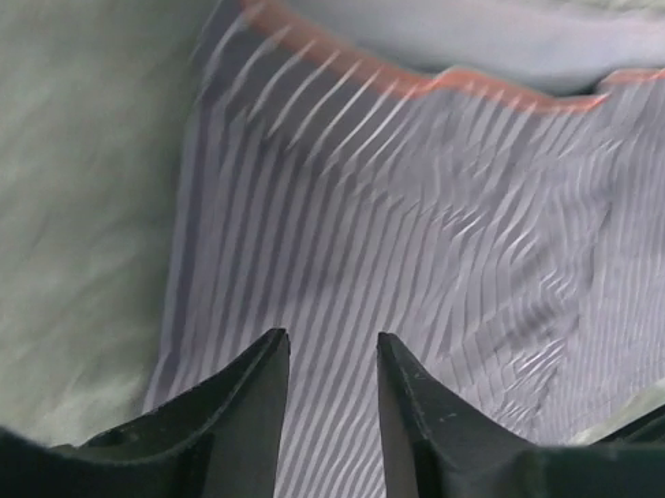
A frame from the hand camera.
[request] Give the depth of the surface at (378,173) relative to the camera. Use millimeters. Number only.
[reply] 165
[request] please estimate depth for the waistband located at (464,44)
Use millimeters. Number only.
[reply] 160
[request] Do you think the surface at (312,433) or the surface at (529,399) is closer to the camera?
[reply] surface at (312,433)
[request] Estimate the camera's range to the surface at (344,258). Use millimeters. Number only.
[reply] 173
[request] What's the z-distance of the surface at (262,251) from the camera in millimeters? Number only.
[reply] 157
